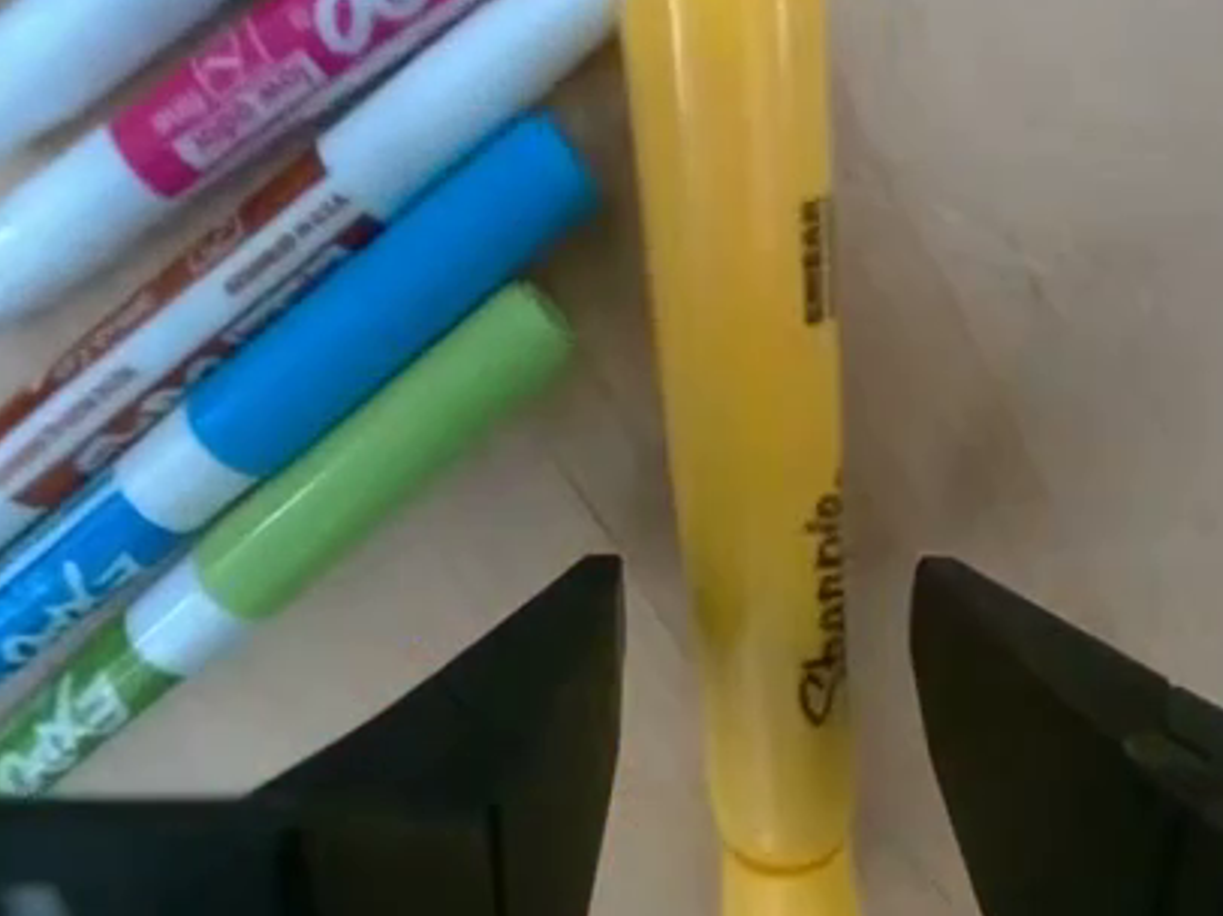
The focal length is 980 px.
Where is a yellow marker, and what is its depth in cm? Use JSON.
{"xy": [748, 429], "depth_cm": 9.5}
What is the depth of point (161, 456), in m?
0.110
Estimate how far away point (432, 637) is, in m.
0.130
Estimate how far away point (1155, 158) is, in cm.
11.4
